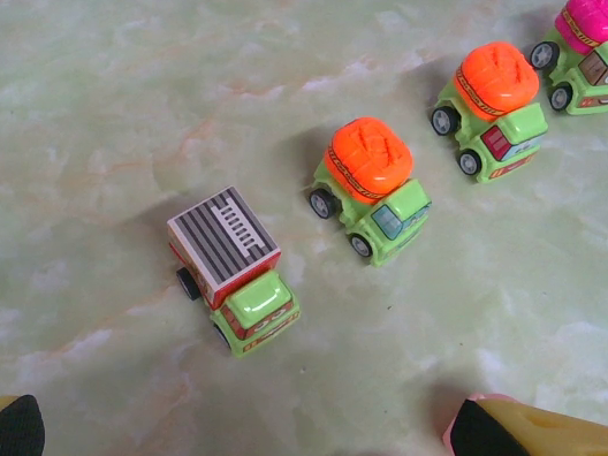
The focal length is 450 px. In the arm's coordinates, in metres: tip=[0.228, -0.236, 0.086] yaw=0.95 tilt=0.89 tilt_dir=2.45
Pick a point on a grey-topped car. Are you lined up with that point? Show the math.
Grey-topped car: at (232, 268)
Where the gripper would land, going straight down: (232, 407)
Error right in the image: about -0.004 m
Error up in the image: about 0.039 m
Image right, in the arm's axes = (cos(yaw), sin(yaw)) = (cos(0.95), sin(0.95)) = (0.582, 0.813)
Image up, in the arm's axes = (-sin(yaw), cos(yaw)) = (-0.813, 0.582)
Move = error right * image right + error up * image up = -0.004 * (0.582, 0.813) + 0.039 * (-0.813, 0.582) = (-0.034, 0.019) m
Goal = tip + move = (0.228, -0.236) + (-0.034, 0.019) = (0.194, -0.217) m
Distance to move = sqrt((-0.034)^2 + 0.019^2) = 0.039 m
Lined up (within 0.02 m)? 0.039 >= 0.02, so no
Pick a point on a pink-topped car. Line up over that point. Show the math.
Pink-topped car: at (584, 38)
Where the gripper would land, going straight down: (232, 407)
Error right in the image: about 0.152 m
Error up in the image: about 0.158 m
Image right, in the arm's axes = (cos(yaw), sin(yaw)) = (cos(0.95), sin(0.95)) = (0.582, 0.813)
Image up, in the arm's axes = (-sin(yaw), cos(yaw)) = (-0.813, 0.582)
Move = error right * image right + error up * image up = 0.152 * (0.582, 0.813) + 0.158 * (-0.813, 0.582) = (-0.040, 0.216) m
Goal = tip + move = (0.228, -0.236) + (-0.040, 0.216) = (0.188, -0.020) m
Distance to move = sqrt((-0.040)^2 + 0.216^2) = 0.220 m
Lined up before the move (within 0.02 m)? 0.220 >= 0.02, so no
